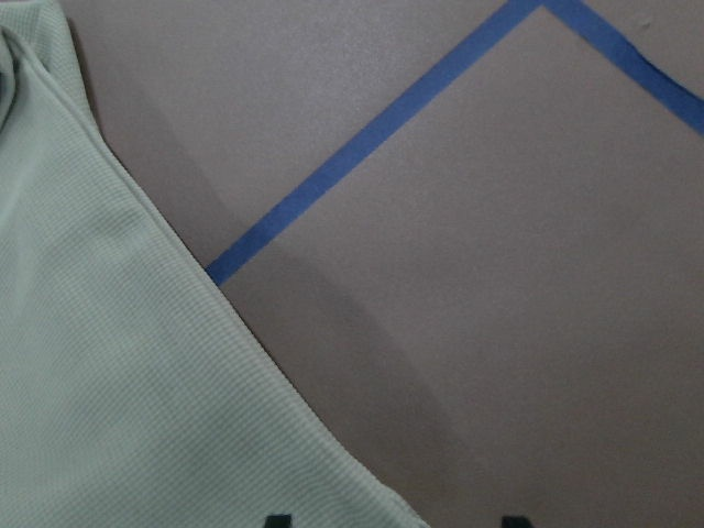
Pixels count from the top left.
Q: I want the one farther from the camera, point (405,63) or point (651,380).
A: point (405,63)
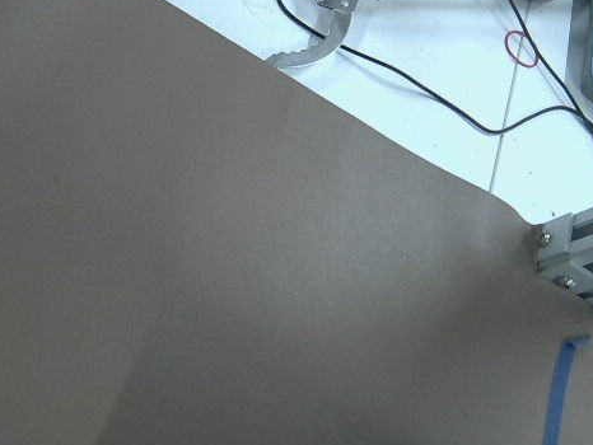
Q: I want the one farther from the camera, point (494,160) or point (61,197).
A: point (494,160)
